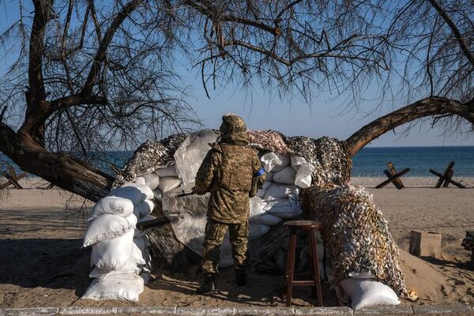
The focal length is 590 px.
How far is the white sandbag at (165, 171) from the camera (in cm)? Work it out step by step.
Edge pixels: (155, 173), (176, 168)
Actual size ≈ 25.6 cm
Size in the image = √((176 - 155)² + (173 - 168)²) = 22 px
Distance from the camera = focal length × actual size / size in the image = 590 × 25.6 / 22 = 686.5 cm
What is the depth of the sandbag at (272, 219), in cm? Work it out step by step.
Edge pixels: (259, 216), (280, 222)
Actual size ≈ 26.1 cm
Size in the image = √((280 - 259)² + (222 - 216)²) = 22 px
Distance from the camera = focal length × actual size / size in the image = 590 × 26.1 / 22 = 700.0 cm
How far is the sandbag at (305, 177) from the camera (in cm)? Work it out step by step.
Edge pixels: (306, 163), (302, 188)
Actual size ≈ 30.4 cm
Size in the image = √((306 - 302)² + (188 - 163)²) = 25 px
Distance from the camera = focal length × actual size / size in the image = 590 × 30.4 / 25 = 717.4 cm
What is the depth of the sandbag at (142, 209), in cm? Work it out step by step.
Edge pixels: (134, 214), (154, 203)
Actual size ≈ 25.6 cm
Size in the image = √((154 - 134)² + (214 - 203)²) = 23 px
Distance from the camera = focal length × actual size / size in the image = 590 × 25.6 / 23 = 656.7 cm
